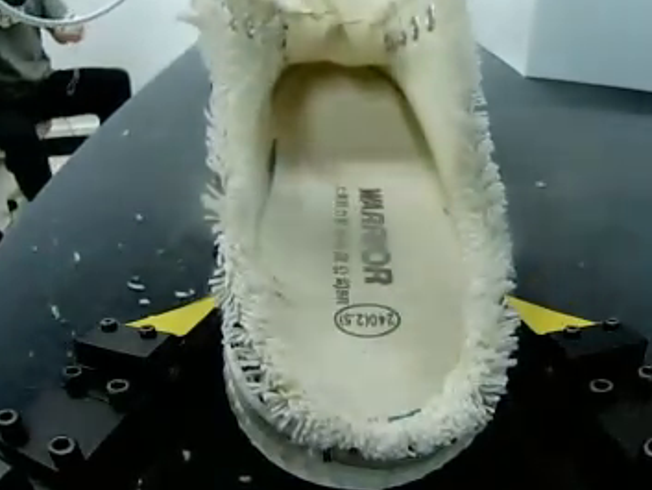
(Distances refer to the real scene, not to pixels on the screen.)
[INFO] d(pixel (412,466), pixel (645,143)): 0.300 metres.
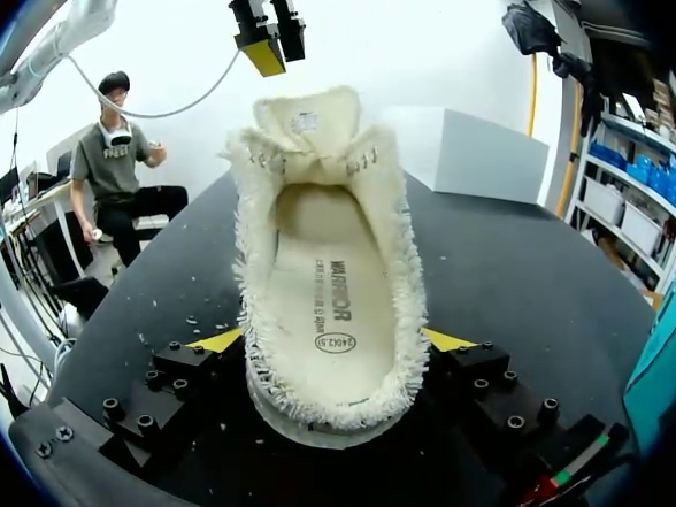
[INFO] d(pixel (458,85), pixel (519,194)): 1.367 metres.
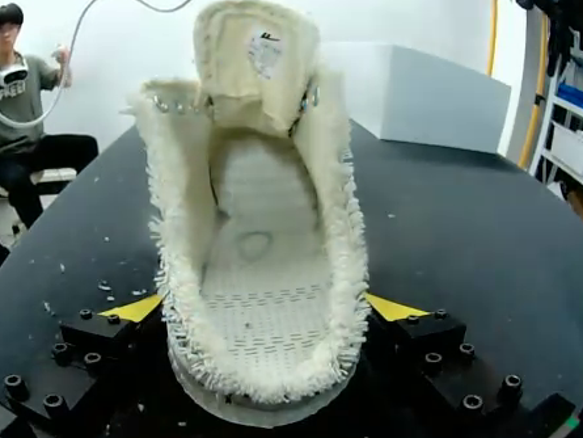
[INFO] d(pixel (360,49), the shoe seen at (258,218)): 0.384 metres.
